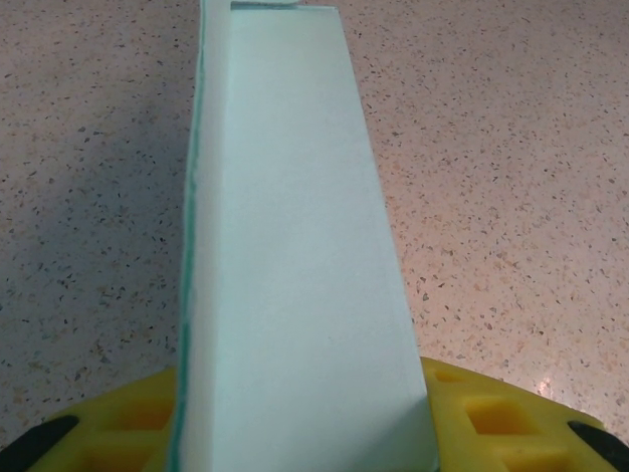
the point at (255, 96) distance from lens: 0.11 m
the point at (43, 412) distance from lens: 0.16 m
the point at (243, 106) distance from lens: 0.11 m
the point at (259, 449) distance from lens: 0.06 m
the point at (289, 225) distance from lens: 0.09 m
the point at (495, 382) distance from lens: 0.08 m
